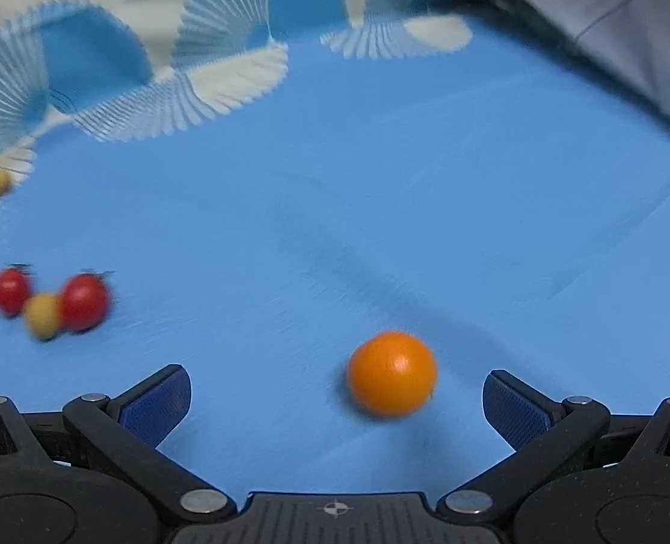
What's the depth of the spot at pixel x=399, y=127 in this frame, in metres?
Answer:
Approximately 0.373m.
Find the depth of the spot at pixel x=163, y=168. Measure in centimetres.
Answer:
Looks like 35.3cm.
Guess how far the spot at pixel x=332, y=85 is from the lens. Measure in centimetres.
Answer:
Around 44.1cm.
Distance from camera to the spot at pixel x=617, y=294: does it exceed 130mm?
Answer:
Yes.
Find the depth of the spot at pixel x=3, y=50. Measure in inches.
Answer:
Roughly 14.2in from the viewpoint.
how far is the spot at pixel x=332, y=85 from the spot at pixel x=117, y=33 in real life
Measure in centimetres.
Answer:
The distance is about 26.5cm.
